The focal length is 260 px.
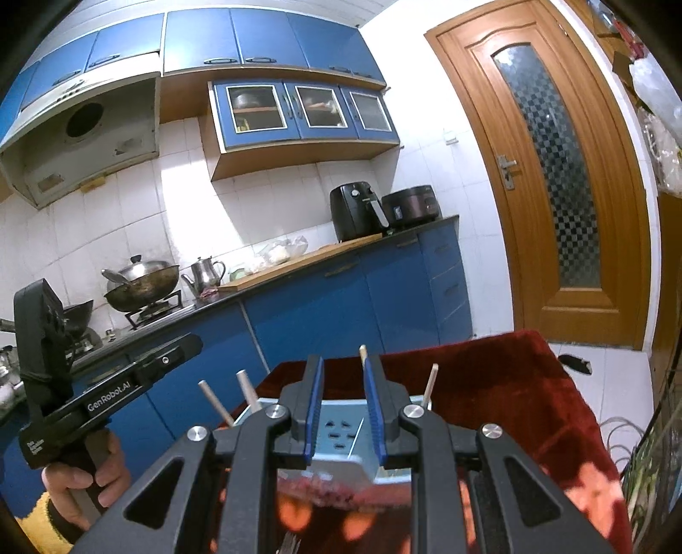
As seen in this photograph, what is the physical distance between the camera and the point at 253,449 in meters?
0.06

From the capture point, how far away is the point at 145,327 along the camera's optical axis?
568 mm

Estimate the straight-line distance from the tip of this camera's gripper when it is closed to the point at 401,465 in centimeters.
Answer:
6.6

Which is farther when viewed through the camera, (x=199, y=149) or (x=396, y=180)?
(x=396, y=180)

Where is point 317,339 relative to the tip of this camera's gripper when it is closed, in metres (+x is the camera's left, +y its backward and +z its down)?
(0.082, -0.740, 0.112)

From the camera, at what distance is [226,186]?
1.12m

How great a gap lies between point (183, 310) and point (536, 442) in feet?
2.63

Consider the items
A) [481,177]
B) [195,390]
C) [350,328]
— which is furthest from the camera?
[481,177]

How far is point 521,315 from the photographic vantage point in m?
1.23

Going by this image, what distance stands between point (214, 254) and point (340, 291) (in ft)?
2.12

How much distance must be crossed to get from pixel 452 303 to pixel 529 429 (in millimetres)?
1234

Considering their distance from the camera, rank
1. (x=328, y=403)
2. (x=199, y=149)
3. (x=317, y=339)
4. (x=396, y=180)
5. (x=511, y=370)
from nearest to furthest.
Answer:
1. (x=328, y=403)
2. (x=511, y=370)
3. (x=317, y=339)
4. (x=199, y=149)
5. (x=396, y=180)

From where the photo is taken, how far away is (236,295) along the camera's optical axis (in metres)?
0.68

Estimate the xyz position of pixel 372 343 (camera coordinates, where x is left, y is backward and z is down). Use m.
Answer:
(-0.122, -1.017, 0.187)

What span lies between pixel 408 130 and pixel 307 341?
1365 millimetres

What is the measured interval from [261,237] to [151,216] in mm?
571

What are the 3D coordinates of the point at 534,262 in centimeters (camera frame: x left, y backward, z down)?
(-99.7, -107.8, -17.1)

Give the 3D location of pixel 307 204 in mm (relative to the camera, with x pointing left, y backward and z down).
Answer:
(193, -1388, -506)

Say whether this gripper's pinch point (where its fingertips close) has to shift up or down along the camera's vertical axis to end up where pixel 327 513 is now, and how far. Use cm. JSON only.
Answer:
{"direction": "down", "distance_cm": 19.1}

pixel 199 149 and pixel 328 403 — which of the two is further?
pixel 199 149

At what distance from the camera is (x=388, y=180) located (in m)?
1.61

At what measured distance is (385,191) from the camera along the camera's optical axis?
1671 millimetres

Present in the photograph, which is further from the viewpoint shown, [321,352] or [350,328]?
[350,328]

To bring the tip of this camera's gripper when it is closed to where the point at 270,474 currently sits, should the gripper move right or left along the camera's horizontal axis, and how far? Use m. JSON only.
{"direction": "left", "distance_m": 0.020}

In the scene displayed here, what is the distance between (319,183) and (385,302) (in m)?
0.84

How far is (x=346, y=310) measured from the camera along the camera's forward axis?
3.073ft

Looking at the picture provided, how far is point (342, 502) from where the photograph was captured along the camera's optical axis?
199 mm
